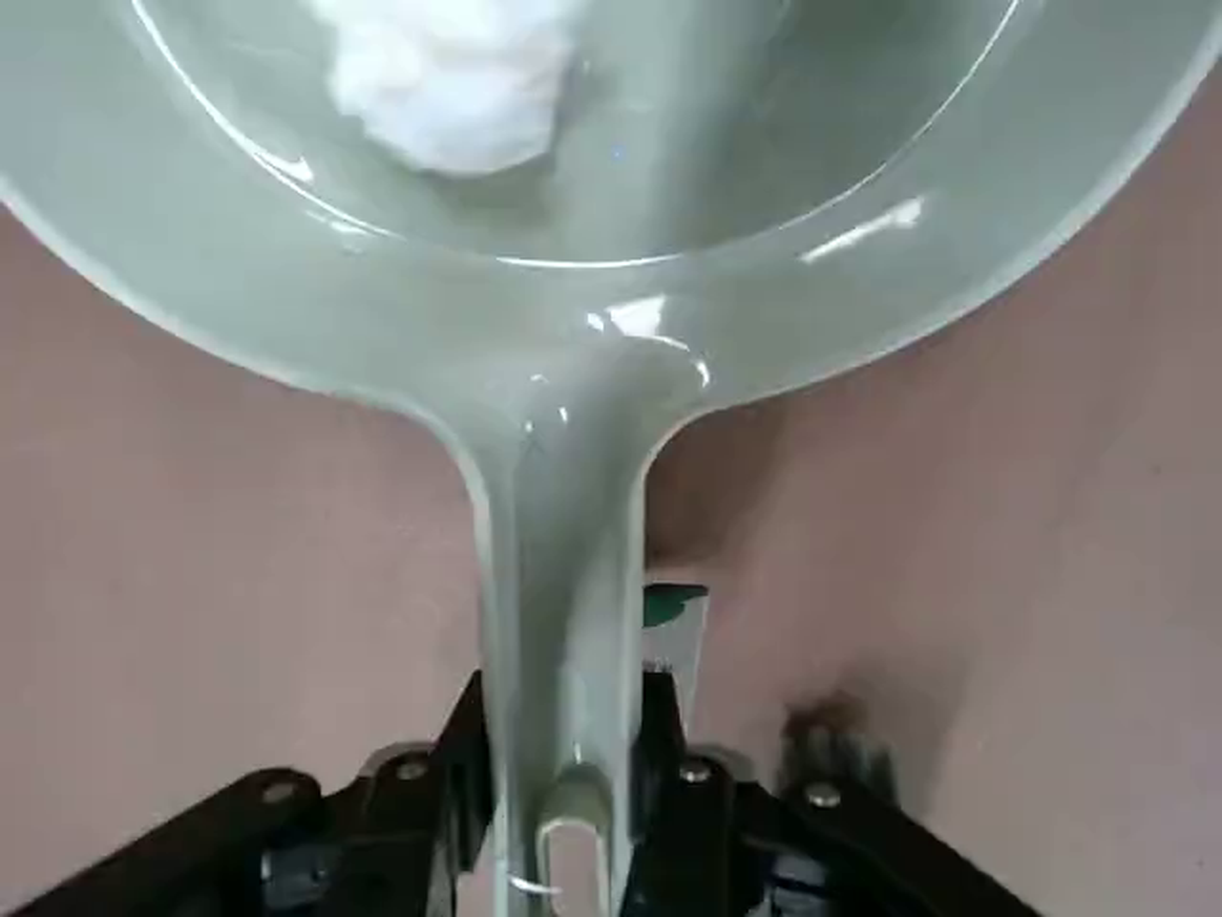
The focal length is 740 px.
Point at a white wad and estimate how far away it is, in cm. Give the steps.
Position in the image: (455, 77)
Edge pixels: (329, 88), (562, 88)
Span in the image = 562 - 329 = 233 px
Actual span ~ 5.0 cm
Depth = focal length * actual span / span in the image = 740 * 5.0 / 233 = 15.9 cm
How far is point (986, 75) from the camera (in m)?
0.146
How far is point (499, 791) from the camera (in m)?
0.135
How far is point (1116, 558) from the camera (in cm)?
20.3
